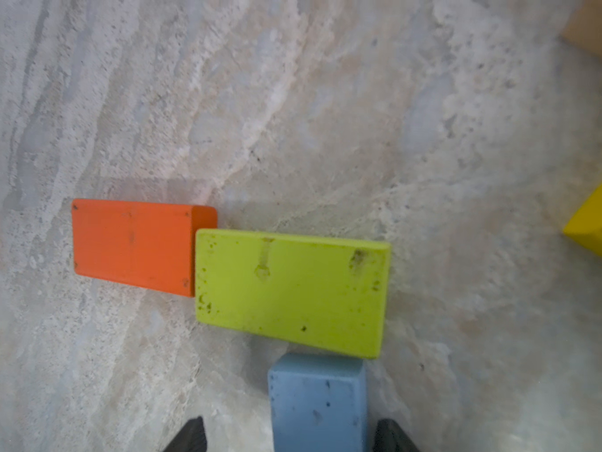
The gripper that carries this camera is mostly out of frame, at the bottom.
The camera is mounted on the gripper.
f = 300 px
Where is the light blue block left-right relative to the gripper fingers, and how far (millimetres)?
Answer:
7 mm to the right.
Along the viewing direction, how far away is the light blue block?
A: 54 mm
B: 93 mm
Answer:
B
